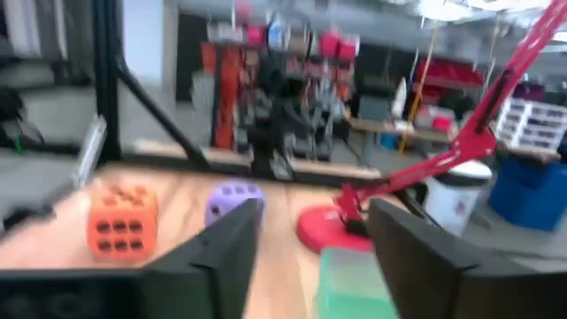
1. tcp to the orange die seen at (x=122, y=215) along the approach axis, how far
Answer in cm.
22.9 cm
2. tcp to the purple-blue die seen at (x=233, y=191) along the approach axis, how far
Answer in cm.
32.4 cm
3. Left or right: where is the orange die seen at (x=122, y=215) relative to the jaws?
left
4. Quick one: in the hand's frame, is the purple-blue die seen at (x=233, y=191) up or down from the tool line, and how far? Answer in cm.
15.4 cm down
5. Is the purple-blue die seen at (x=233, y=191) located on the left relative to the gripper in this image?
yes
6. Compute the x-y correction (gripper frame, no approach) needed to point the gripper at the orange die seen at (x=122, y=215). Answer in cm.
22.4 cm left, 14.2 cm down
